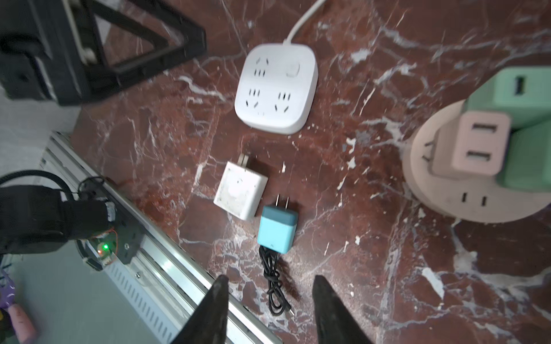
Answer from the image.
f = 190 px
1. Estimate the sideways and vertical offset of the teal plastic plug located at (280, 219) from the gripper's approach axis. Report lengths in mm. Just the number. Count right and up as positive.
16, -59
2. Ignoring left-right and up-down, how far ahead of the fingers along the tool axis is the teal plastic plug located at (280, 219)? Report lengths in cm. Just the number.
11.8
